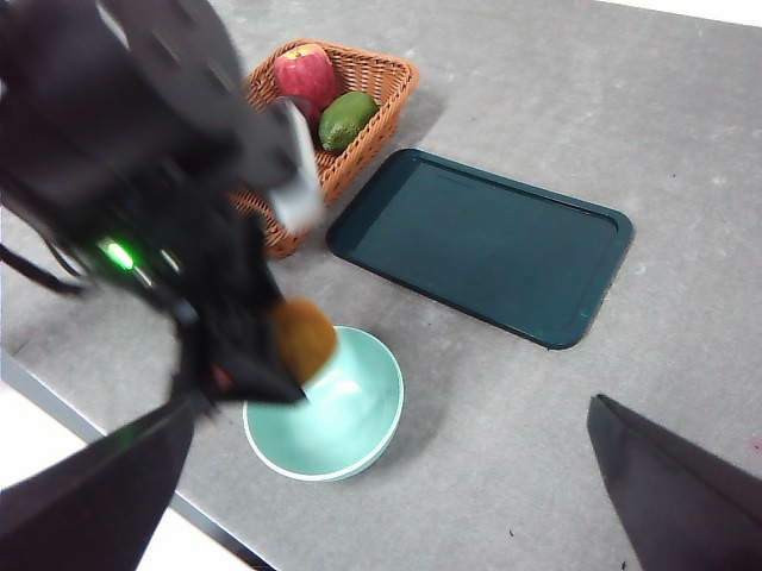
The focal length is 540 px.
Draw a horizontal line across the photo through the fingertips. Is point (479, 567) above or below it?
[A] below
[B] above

[A] below

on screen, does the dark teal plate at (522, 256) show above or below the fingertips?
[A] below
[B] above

[B] above

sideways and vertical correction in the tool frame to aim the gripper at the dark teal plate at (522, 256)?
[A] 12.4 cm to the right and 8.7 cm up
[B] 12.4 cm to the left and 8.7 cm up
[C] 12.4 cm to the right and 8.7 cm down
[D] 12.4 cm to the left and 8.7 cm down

[C] 12.4 cm to the right and 8.7 cm down

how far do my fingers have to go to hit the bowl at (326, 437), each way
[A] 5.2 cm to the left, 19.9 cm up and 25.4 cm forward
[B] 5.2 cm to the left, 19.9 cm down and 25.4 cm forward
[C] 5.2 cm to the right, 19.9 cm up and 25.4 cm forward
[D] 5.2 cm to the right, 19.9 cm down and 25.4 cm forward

[B] 5.2 cm to the left, 19.9 cm down and 25.4 cm forward

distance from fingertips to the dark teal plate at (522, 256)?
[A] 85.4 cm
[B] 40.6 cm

[B] 40.6 cm

